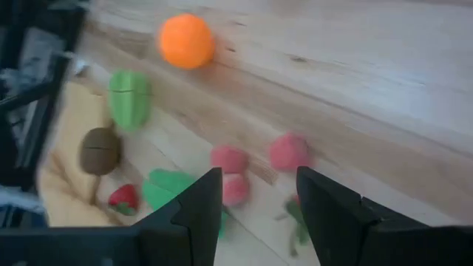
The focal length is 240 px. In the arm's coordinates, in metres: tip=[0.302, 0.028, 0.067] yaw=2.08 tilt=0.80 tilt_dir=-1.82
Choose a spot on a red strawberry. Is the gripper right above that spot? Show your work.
Red strawberry: at (123, 200)
Going straight down, the gripper lands at: (320, 174)
Error right in the image ~ -0.229 m
Error up in the image ~ -0.033 m
Image right, in the arm's axes = (cos(yaw), sin(yaw)) = (cos(2.08), sin(2.08)) = (-0.487, 0.873)
Image up, in the arm's axes = (-sin(yaw), cos(yaw)) = (-0.873, -0.487)
Move = error right * image right + error up * image up = -0.229 * (-0.487, 0.873) + (-0.033) * (-0.873, -0.487) = (0.140, -0.184) m
Goal = tip + move = (0.302, 0.028) + (0.140, -0.184) = (0.442, -0.156) m
Distance to move = sqrt(0.140**2 + (-0.184)**2) = 0.231 m
Lined up (within 0.02 m)? 0.231 >= 0.02, so no
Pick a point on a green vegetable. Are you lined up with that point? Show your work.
Green vegetable: at (128, 86)
Going straight down, the gripper lands at: (320, 174)
Error right in the image ~ -0.218 m
Error up in the image ~ 0.106 m
Image right, in the arm's axes = (cos(yaw), sin(yaw)) = (cos(2.08), sin(2.08)) = (-0.487, 0.873)
Image up, in the arm's axes = (-sin(yaw), cos(yaw)) = (-0.873, -0.487)
Move = error right * image right + error up * image up = -0.218 * (-0.487, 0.873) + 0.106 * (-0.873, -0.487) = (0.014, -0.242) m
Goal = tip + move = (0.302, 0.028) + (0.014, -0.242) = (0.316, -0.214) m
Distance to move = sqrt(0.014**2 + (-0.242)**2) = 0.242 m
Lined up (within 0.02 m)? 0.242 >= 0.02, so no
